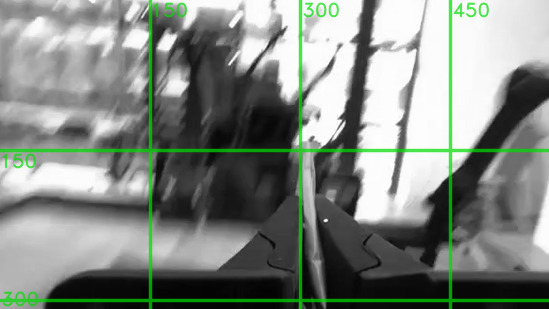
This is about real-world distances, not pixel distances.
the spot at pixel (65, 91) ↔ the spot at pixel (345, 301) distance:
354.7 cm
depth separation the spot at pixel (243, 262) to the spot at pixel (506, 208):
222.1 cm
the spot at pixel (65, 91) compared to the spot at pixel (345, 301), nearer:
The spot at pixel (345, 301)
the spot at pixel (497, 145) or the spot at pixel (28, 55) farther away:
The spot at pixel (28, 55)
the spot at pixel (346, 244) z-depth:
7.0 cm
